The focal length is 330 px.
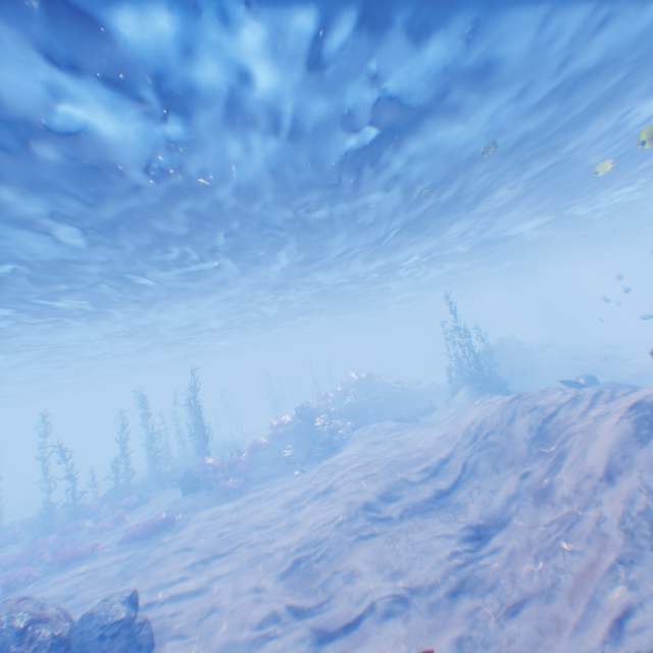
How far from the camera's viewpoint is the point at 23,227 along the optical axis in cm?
1128

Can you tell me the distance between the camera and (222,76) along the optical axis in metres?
7.73

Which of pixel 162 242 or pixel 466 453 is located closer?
pixel 466 453

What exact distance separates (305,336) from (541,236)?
38.2 meters

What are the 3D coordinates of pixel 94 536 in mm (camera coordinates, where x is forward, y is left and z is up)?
(17344, 12330, -11138)

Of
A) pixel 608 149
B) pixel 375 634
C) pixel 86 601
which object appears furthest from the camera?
pixel 608 149

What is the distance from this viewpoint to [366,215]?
16.9 metres

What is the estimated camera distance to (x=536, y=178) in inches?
684

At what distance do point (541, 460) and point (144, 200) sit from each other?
14.6 m

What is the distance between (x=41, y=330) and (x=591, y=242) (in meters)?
53.3

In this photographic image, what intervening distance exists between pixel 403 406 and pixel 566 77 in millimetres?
25241

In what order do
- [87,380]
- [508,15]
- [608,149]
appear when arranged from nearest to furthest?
[508,15]
[608,149]
[87,380]

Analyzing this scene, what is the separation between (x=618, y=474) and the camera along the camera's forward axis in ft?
19.7

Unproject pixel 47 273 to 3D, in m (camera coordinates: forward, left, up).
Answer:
(14.80, 12.65, 2.38)

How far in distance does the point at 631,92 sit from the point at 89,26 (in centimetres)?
1716

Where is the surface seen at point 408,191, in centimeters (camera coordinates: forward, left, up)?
(1542, -388, 639)

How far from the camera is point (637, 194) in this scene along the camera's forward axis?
2439 cm

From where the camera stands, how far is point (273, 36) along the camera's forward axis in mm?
7137

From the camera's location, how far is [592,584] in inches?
195

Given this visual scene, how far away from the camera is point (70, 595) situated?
37.7ft

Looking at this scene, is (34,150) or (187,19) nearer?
(187,19)

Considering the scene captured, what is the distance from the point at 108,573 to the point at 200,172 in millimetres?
15164

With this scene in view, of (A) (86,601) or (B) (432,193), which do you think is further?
(B) (432,193)
